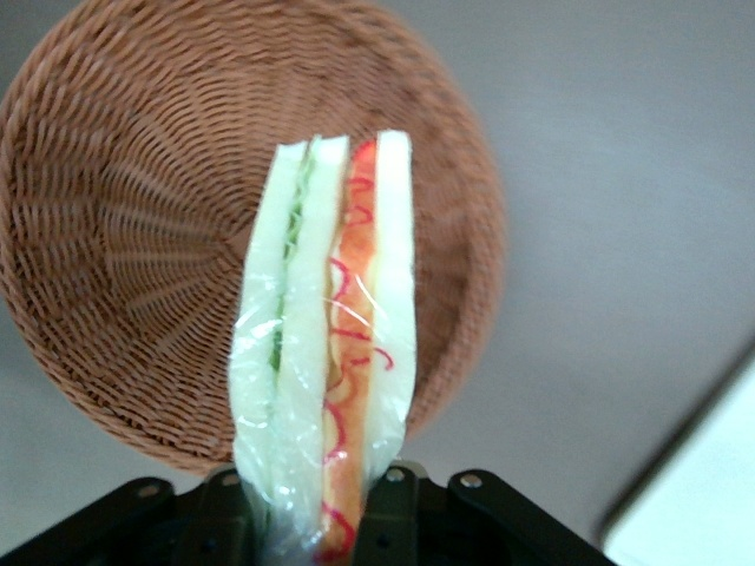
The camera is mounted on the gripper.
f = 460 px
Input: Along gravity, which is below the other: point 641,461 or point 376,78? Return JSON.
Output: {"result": "point 641,461"}
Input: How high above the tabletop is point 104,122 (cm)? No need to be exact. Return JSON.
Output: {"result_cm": 2}
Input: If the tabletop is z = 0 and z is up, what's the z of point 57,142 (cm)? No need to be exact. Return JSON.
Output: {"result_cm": 4}
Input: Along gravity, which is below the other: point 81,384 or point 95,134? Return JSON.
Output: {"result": "point 95,134"}
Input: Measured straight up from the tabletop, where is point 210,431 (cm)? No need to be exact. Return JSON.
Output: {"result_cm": 4}
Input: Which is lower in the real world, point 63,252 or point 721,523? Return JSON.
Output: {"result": "point 721,523"}
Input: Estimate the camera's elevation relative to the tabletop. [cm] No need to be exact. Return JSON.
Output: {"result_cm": 30}
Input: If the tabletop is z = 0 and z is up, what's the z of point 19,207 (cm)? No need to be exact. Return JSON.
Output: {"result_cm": 5}
